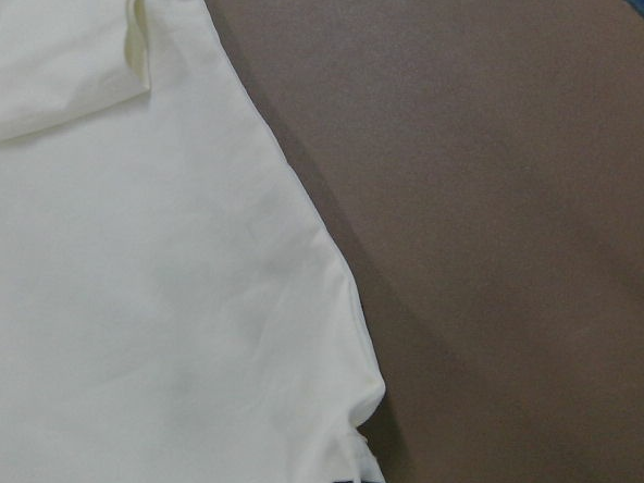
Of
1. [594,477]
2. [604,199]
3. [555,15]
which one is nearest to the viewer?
[594,477]

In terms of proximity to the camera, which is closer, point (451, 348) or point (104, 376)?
point (451, 348)

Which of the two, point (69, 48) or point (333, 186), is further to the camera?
point (69, 48)

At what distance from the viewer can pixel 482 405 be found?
0.626ft

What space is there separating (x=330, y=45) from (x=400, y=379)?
158mm

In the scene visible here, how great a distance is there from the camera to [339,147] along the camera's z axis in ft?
0.755

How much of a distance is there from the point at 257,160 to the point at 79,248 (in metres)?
0.101

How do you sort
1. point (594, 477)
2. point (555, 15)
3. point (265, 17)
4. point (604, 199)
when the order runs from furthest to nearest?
point (265, 17)
point (555, 15)
point (604, 199)
point (594, 477)

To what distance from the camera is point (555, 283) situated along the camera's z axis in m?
0.195

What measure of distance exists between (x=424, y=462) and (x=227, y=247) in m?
0.121

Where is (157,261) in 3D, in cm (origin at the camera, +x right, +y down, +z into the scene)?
(-7.8, 1.0, 23.7)

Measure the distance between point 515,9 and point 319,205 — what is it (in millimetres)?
123

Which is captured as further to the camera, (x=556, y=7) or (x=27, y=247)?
(x=27, y=247)

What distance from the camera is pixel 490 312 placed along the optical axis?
198 millimetres

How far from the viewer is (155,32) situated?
26.4cm

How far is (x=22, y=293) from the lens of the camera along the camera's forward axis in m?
0.251

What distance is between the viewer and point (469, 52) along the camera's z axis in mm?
225

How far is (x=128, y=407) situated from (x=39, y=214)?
11.3cm

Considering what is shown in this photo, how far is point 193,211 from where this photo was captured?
0.238 meters

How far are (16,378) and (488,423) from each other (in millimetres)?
216

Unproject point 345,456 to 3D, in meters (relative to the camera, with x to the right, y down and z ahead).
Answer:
(0.008, 0.074, 0.174)

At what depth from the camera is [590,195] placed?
199 millimetres

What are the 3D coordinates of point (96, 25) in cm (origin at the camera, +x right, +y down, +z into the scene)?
(-12.0, -11.5, 26.4)
